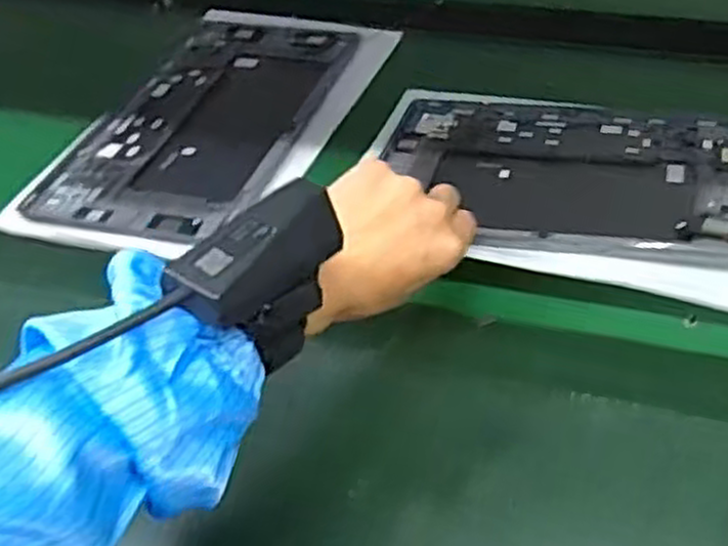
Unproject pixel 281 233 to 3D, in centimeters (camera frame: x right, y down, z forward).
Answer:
(-3.0, -1.7, 32.6)

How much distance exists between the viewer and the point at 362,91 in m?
0.65

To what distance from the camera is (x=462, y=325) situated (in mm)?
462

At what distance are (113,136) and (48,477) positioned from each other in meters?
0.45

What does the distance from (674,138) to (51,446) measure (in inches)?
16.86

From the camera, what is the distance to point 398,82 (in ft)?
2.14

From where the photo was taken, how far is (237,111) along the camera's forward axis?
2.180ft

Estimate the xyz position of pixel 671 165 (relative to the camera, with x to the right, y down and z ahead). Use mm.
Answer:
(211, -74, 502)

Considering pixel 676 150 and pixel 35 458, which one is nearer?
pixel 35 458

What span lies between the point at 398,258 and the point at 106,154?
0.35m

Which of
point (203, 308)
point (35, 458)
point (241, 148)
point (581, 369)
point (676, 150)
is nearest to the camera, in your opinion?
point (35, 458)

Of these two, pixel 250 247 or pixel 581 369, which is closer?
pixel 250 247

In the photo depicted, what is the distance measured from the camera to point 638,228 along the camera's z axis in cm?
45.7

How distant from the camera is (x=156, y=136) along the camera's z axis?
665 millimetres

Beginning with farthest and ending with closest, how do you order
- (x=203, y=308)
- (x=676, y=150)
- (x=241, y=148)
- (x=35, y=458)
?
(x=241, y=148), (x=676, y=150), (x=203, y=308), (x=35, y=458)

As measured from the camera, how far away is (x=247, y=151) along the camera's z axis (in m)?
0.63

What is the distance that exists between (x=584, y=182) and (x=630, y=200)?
0.04 metres

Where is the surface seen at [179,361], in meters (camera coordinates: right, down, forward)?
(-0.066, 0.033, 0.319)

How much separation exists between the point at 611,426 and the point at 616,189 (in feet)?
0.57

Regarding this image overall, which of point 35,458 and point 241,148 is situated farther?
point 241,148

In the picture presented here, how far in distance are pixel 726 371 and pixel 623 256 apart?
90 mm

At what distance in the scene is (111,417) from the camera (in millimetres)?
296

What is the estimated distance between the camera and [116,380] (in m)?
0.30
